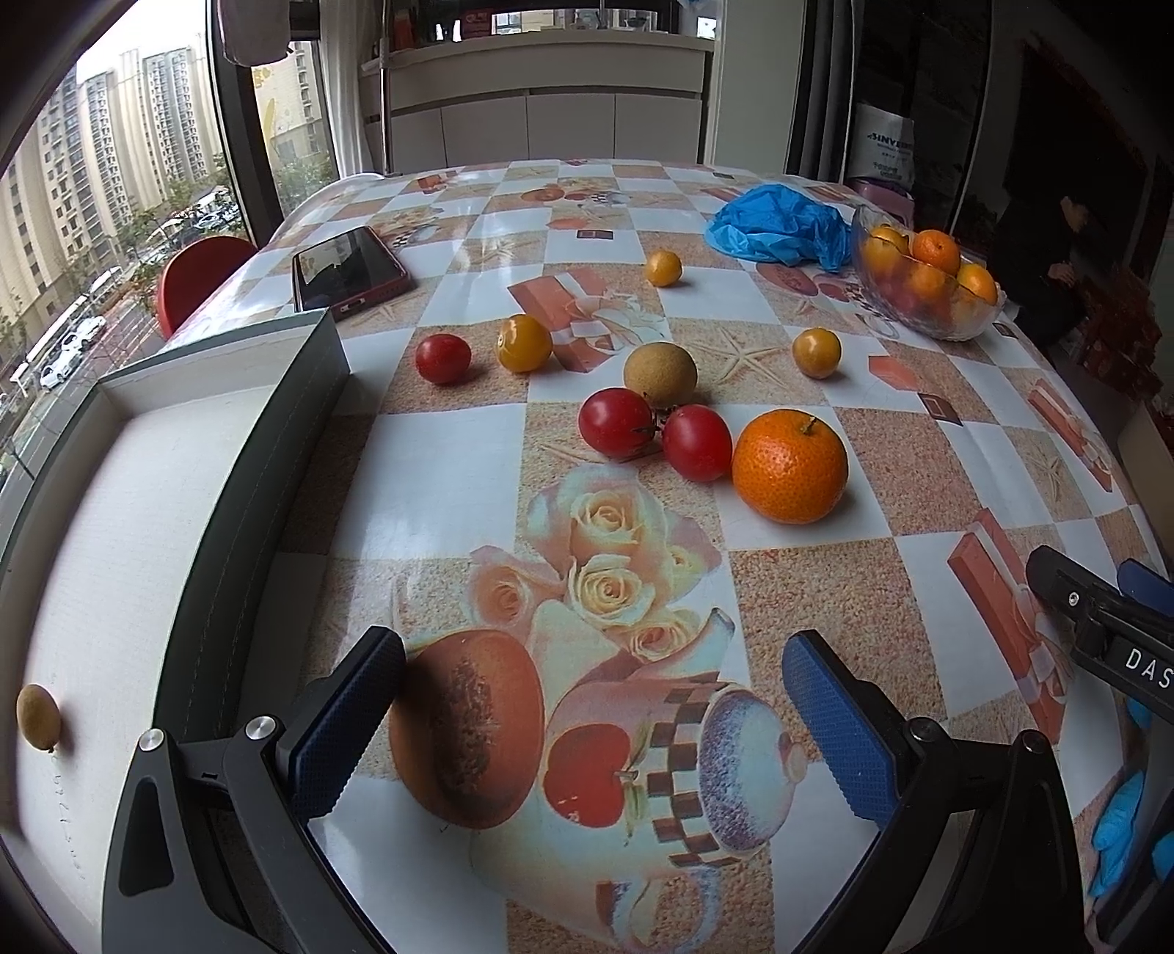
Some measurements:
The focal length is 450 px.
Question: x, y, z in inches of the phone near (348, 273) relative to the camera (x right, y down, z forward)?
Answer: (-6.3, -5.9, 9.4)

